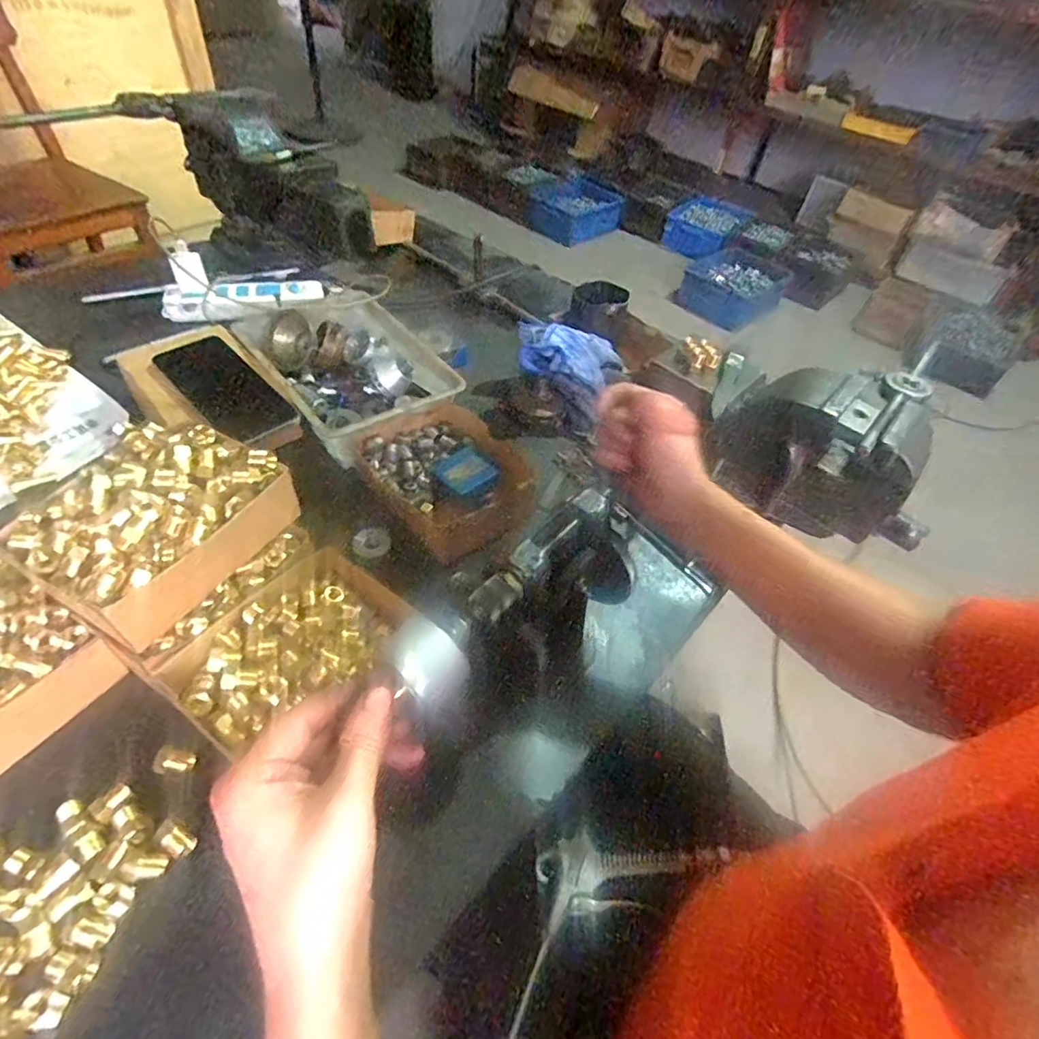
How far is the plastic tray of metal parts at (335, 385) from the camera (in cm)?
65.6
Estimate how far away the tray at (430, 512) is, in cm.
58.5
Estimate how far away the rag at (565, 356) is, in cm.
68.7
